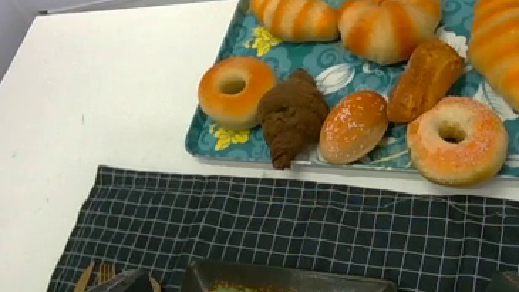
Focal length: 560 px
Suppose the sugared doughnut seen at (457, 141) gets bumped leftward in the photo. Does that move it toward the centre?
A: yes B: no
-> A
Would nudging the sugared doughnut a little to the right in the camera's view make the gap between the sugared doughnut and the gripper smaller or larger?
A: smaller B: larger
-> B
